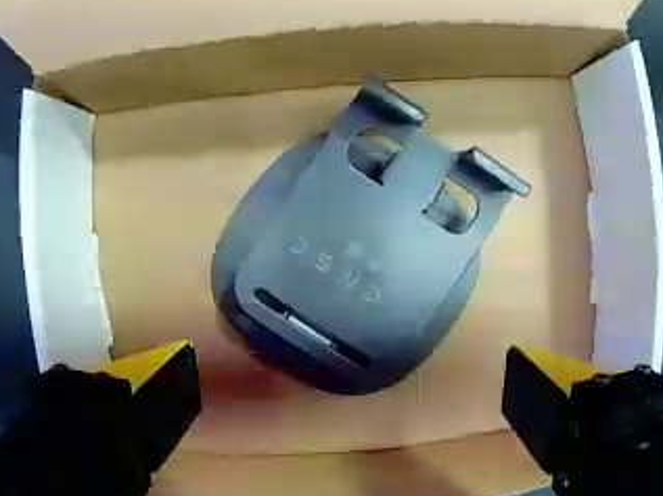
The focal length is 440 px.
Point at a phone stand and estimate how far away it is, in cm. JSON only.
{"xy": [354, 262], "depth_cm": 12.9}
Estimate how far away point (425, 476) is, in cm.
12.8
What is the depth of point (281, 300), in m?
0.13
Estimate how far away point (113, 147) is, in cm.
14.6
